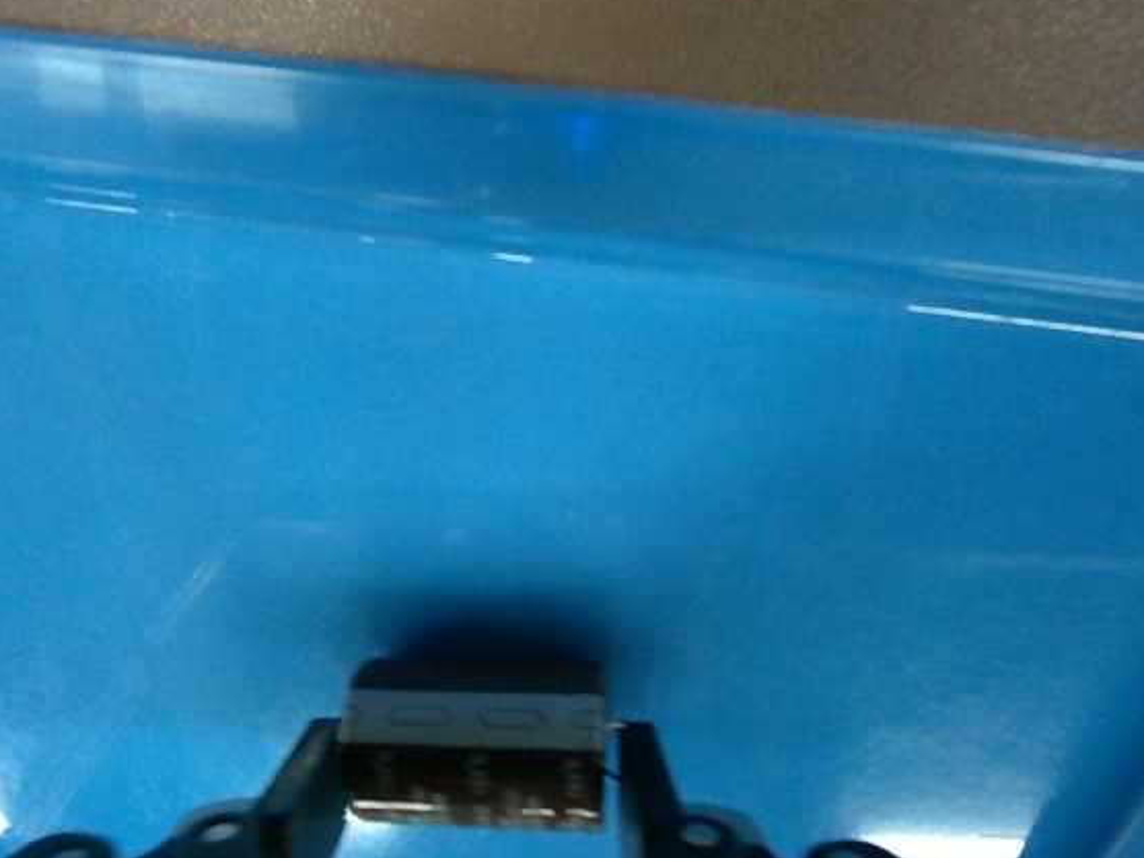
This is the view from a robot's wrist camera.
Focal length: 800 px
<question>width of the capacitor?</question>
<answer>2.8 centimetres</answer>
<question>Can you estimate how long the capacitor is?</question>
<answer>4.7 centimetres</answer>
